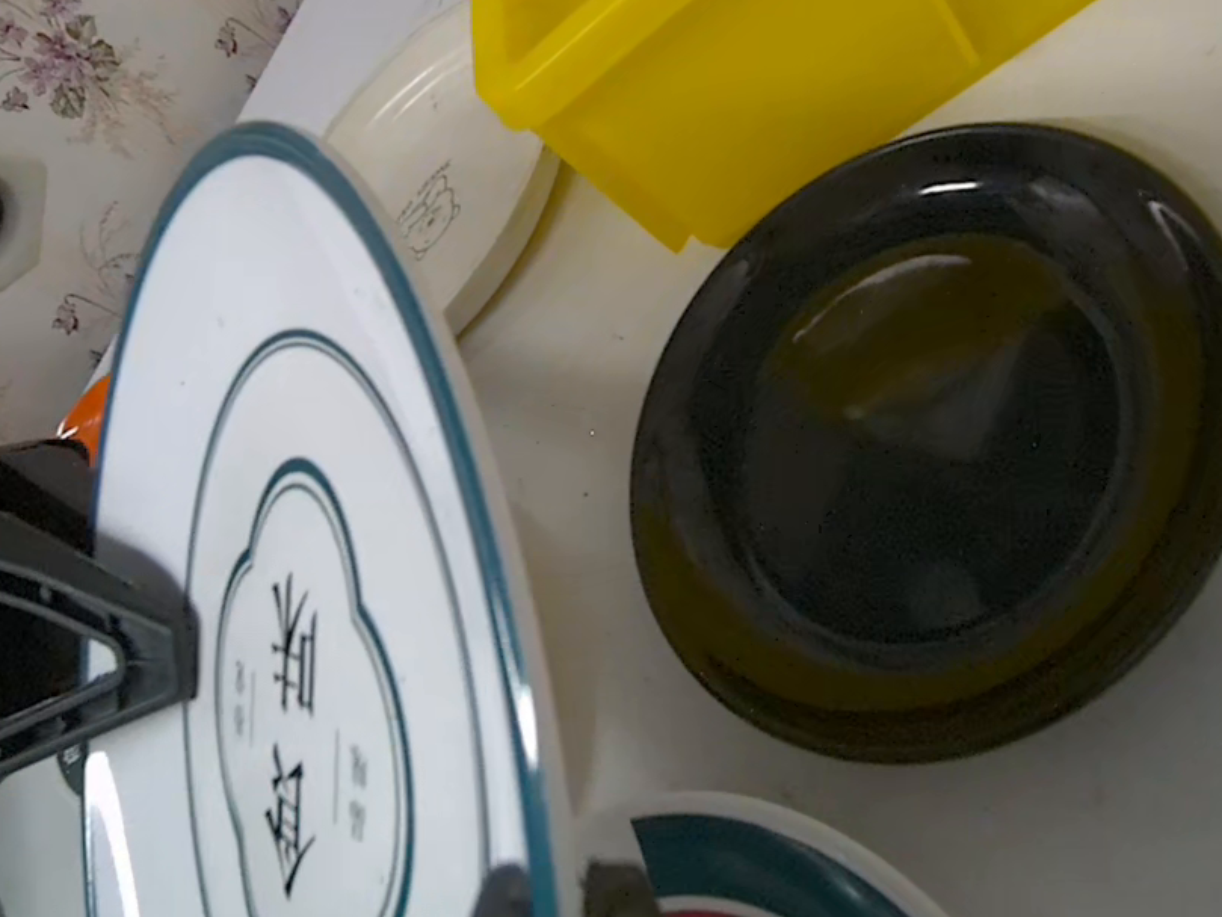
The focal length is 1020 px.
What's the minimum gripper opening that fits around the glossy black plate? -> 14.4 centimetres
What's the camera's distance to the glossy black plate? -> 24.0 centimetres
